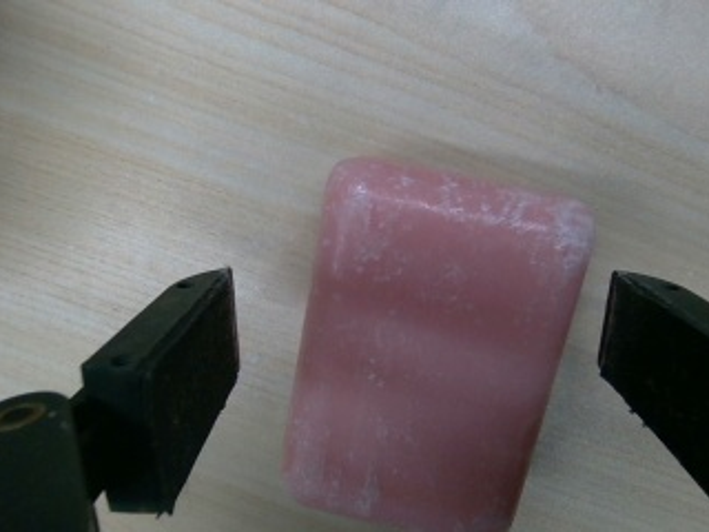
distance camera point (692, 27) The estimated depth of point (692, 27) from the camera is 10.2 cm.
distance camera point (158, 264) The estimated depth of point (158, 264) from the camera is 13.0 cm.
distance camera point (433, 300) The estimated depth of point (433, 300) from the camera is 9.2 cm.
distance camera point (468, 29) The estimated depth of point (468, 29) from the camera is 10.9 cm.
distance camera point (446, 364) The estimated depth of point (446, 364) from the camera is 9.4 cm.
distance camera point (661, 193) The estimated depth of point (661, 193) from the camera is 11.0 cm.
